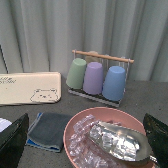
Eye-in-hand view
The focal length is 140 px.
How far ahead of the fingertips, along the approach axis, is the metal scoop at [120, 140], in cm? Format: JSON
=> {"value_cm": 13.5}
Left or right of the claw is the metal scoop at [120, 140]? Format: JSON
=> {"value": "right"}
